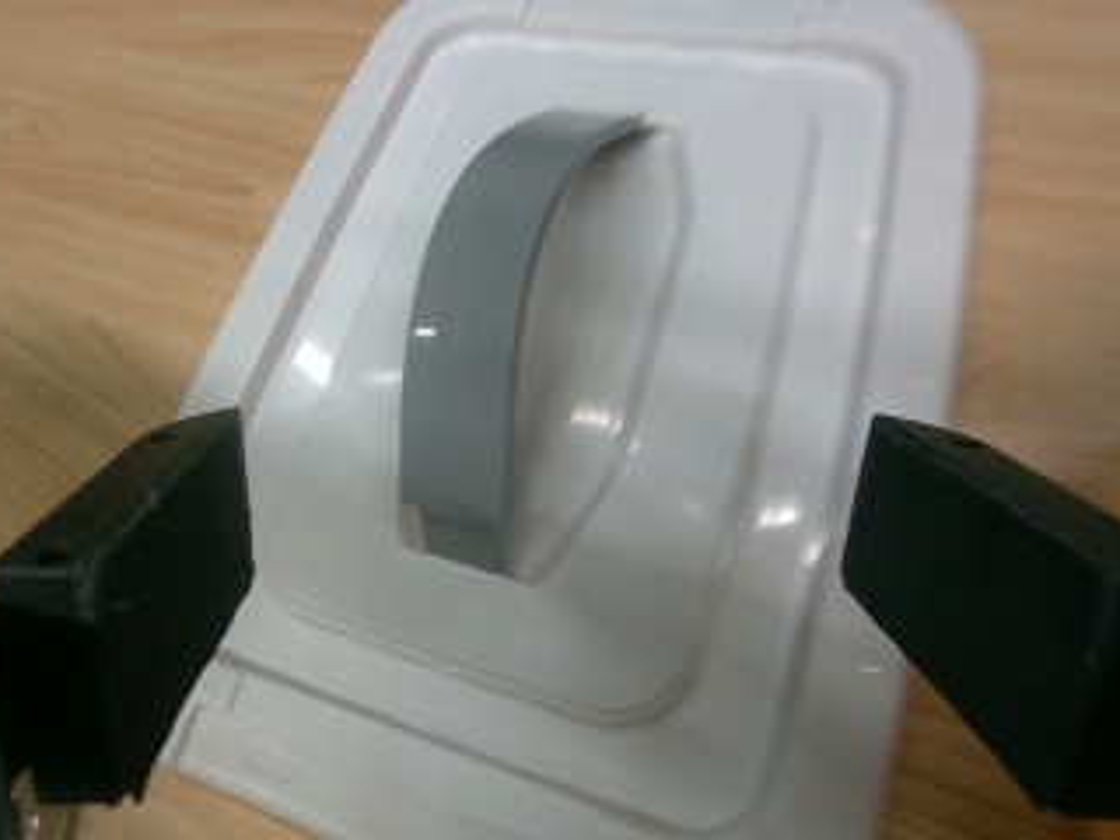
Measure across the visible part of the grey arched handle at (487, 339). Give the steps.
Real size ≈ 10.4 cm
Opposite edges: (424, 543), (559, 112)
Size in pixels = sqrt((559 - 424)^2 + (543 - 112)^2) = 452 px
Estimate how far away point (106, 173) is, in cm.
25.2
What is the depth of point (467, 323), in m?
0.147
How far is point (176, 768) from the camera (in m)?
0.166
